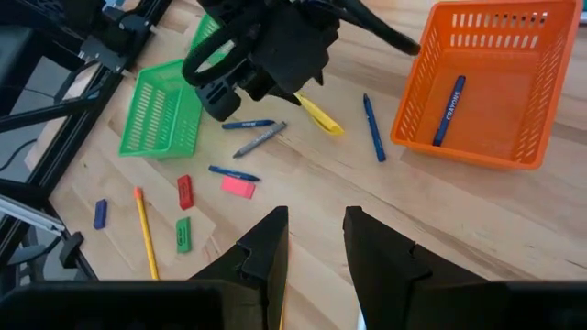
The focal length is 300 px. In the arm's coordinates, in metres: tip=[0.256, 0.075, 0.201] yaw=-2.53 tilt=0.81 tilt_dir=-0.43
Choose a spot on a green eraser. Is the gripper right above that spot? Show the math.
Green eraser: pixel (184, 233)
Where the gripper would land: (405, 247)
Offset right in the picture ≈ -0.290 m
Offset up in the picture ≈ 0.026 m
Picture right, in the arm's axes = (cos(yaw), sin(yaw)) = (cos(-2.53), sin(-2.53)) = (-0.819, -0.574)
Picture up, in the arm's axes = (-sin(yaw), cos(yaw)) = (0.574, -0.819)
Move = offset right × picture right + offset up × picture up = -0.290 × (-0.819, -0.574) + 0.026 × (0.574, -0.819) = (0.252, 0.145) m
Goal = tip + move = (0.256, 0.075) + (0.252, 0.145) = (0.508, 0.220) m
Distance to move = √(0.252² + 0.145²) = 0.291 m
Lined up (within 0.02 m)? 0.291 ≥ 0.02, so no
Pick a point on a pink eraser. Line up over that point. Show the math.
Pink eraser: pixel (235, 186)
Where the gripper would land: (405, 247)
Offset right in the picture ≈ -0.208 m
Offset up in the picture ≈ 0.085 m
Picture right, in the arm's axes = (cos(yaw), sin(yaw)) = (cos(-2.53), sin(-2.53)) = (-0.819, -0.574)
Picture up, in the arm's axes = (-sin(yaw), cos(yaw)) = (0.574, -0.819)
Move = offset right × picture right + offset up × picture up = -0.208 × (-0.819, -0.574) + 0.085 × (0.574, -0.819) = (0.219, 0.050) m
Goal = tip + move = (0.256, 0.075) + (0.219, 0.050) = (0.475, 0.125) m
Distance to move = √(0.219² + 0.050²) = 0.225 m
Lined up before the move (within 0.02 m)? 0.225 ≥ 0.02, so no
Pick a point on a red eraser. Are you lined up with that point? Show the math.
Red eraser: pixel (184, 181)
Where the gripper would land: (405, 247)
Offset right in the picture ≈ -0.300 m
Offset up in the picture ≈ 0.102 m
Picture right, in the arm's axes = (cos(yaw), sin(yaw)) = (cos(-2.53), sin(-2.53)) = (-0.819, -0.574)
Picture up, in the arm's axes = (-sin(yaw), cos(yaw)) = (0.574, -0.819)
Move = offset right × picture right + offset up × picture up = -0.300 × (-0.819, -0.574) + 0.102 × (0.574, -0.819) = (0.304, 0.089) m
Goal = tip + move = (0.256, 0.075) + (0.304, 0.089) = (0.560, 0.164) m
Distance to move = √(0.304² + 0.089²) = 0.317 m
Lined up (within 0.02 m)? 0.317 ≥ 0.02, so no
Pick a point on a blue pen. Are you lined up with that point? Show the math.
Blue pen: pixel (459, 85)
Where the gripper would land: (405, 247)
Offset right in the picture ≈ 0.073 m
Offset up in the picture ≈ 0.161 m
Picture right, in the arm's axes = (cos(yaw), sin(yaw)) = (cos(-2.53), sin(-2.53)) = (-0.819, -0.574)
Picture up, in the arm's axes = (-sin(yaw), cos(yaw)) = (0.574, -0.819)
Move = offset right × picture right + offset up × picture up = 0.073 × (-0.819, -0.574) + 0.161 × (0.574, -0.819) = (0.033, -0.174) m
Goal = tip + move = (0.256, 0.075) + (0.033, -0.174) = (0.289, -0.099) m
Distance to move = √(0.033² + (-0.174)²) = 0.177 m
Lined up (within 0.02 m)? 0.177 ≥ 0.02, so no
